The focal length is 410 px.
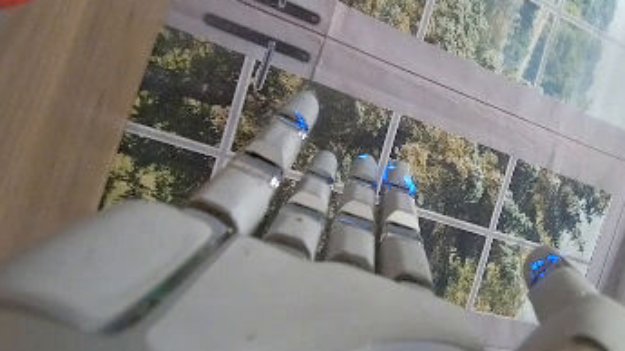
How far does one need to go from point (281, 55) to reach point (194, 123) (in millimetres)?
129

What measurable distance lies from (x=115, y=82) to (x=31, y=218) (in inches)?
5.29

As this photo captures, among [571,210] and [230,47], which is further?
[571,210]

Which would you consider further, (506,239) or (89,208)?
(506,239)

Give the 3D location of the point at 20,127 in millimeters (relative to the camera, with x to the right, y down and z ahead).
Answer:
(-188, -30, 327)

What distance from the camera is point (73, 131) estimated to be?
0.400 meters

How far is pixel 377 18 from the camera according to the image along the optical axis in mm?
530

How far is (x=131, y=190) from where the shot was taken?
0.534 metres

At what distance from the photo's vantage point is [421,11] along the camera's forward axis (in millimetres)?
532

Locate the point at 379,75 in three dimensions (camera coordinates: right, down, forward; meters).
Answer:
(0.093, -0.125, 0.538)

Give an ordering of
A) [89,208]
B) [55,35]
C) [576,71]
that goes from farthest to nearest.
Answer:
1. [576,71]
2. [89,208]
3. [55,35]

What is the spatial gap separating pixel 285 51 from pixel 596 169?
510 millimetres

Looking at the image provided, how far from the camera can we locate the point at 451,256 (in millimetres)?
578

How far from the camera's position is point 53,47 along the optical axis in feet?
1.076

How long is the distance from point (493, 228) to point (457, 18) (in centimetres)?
29.4

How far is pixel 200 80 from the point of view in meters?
0.526

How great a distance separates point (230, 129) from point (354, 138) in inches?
6.01

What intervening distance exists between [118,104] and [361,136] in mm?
270

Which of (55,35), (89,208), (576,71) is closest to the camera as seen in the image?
(55,35)

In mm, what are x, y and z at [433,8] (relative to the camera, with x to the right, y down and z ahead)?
(168, -214, 533)

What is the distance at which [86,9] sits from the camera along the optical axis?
1.147 feet

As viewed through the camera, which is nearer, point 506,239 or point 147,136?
point 147,136

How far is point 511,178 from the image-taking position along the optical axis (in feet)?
1.869
